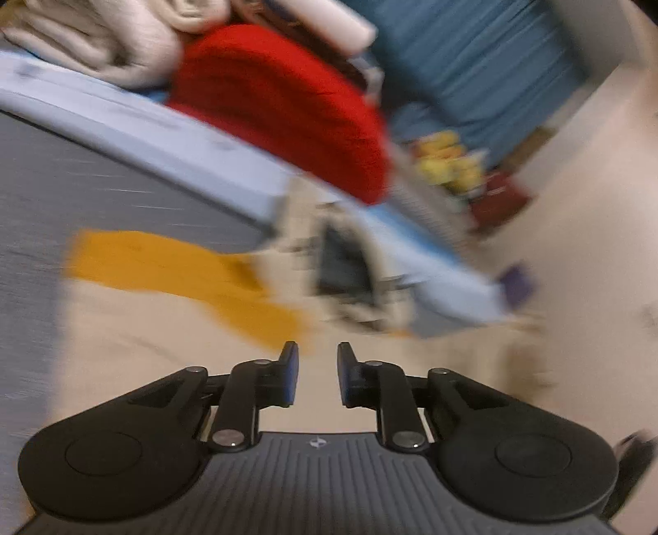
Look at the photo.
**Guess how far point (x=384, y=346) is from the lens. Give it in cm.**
About 45.6 centimeters.

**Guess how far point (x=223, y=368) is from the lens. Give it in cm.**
About 25.9 centimeters.

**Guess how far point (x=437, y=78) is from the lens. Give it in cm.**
About 155.9 centimeters.

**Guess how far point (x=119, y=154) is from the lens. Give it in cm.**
About 37.0 centimeters.

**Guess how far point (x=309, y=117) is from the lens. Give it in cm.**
About 58.3 centimeters.

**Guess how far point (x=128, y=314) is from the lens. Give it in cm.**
About 23.4 centimeters.

